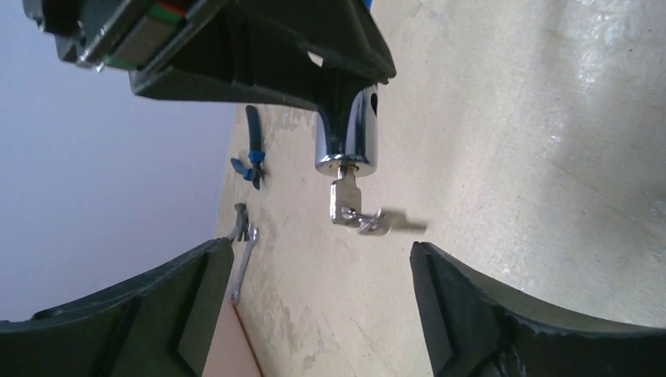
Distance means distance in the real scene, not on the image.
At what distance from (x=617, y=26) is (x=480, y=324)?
0.591ft

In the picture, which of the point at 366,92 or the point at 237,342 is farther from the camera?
the point at 237,342

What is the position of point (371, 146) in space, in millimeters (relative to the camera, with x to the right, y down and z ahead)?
(12, -17, 129)

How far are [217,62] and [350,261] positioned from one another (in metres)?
0.266

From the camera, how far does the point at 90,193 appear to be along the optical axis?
1.998 ft

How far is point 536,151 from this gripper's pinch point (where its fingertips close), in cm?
14.3

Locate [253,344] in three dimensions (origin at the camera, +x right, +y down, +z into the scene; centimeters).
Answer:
(-13.6, 24.5, 53.7)

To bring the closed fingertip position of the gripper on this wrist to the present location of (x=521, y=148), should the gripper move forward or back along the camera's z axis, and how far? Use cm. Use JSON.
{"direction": "forward", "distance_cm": 5.7}

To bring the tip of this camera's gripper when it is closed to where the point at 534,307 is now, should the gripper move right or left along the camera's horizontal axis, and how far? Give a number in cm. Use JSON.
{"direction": "right", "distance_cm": 5.4}

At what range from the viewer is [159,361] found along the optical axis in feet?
0.288

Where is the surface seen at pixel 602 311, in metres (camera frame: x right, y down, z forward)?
(0.134, 0.061, 0.168)

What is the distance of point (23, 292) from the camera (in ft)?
2.031

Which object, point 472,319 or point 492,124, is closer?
point 472,319

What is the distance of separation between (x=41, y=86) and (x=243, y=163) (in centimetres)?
32.4

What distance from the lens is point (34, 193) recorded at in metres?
0.567

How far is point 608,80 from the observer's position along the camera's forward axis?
171 mm

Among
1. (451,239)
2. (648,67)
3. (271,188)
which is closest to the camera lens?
(648,67)

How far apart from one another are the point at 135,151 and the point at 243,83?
61.7cm

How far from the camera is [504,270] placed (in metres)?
0.210

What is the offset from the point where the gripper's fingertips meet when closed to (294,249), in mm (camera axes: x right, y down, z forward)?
(-49, 51, 292)

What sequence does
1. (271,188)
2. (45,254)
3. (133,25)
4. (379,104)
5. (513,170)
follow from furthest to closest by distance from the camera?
(45,254) > (271,188) > (379,104) > (513,170) > (133,25)

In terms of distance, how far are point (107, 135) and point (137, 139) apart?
1.80 inches

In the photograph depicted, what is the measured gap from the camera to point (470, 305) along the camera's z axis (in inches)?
3.34

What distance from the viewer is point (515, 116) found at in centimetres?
20.9

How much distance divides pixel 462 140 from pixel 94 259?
2.389ft

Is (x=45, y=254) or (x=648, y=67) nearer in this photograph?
(x=648, y=67)

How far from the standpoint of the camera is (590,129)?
176 millimetres
